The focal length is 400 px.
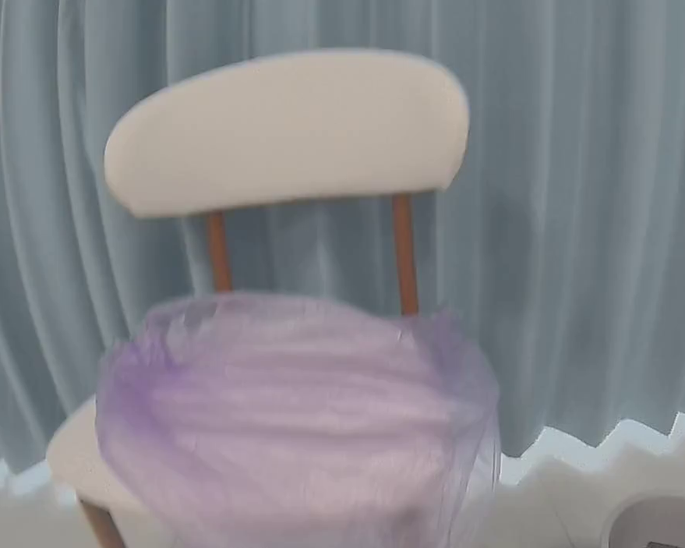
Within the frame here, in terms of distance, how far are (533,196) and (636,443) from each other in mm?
713

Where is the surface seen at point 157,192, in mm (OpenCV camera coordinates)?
(-242, -109, 533)

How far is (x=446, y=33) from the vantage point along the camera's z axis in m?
0.65

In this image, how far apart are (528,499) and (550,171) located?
2.235 ft

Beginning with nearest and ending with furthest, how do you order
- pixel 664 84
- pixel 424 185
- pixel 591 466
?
pixel 424 185
pixel 664 84
pixel 591 466

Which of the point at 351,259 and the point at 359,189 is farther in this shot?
the point at 351,259

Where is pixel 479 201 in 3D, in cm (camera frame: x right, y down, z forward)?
(24.3, -13.8, 71.6)

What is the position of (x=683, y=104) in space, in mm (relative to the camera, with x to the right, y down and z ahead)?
(646, -383, 614)

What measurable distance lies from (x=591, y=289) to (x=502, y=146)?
336 mm

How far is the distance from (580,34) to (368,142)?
507 mm

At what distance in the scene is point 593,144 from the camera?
676mm

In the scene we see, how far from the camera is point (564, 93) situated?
0.66m

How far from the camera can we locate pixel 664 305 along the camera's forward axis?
716 millimetres

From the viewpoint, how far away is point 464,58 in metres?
0.67

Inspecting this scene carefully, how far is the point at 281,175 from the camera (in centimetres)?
50.9

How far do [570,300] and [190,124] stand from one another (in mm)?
741

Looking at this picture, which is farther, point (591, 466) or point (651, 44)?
point (591, 466)

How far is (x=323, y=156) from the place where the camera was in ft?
1.62

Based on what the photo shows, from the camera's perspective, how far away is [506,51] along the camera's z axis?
65.9cm

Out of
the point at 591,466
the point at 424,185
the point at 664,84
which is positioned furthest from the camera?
the point at 591,466

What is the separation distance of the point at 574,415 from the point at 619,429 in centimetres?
23.1

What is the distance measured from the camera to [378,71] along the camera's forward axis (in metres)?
0.46
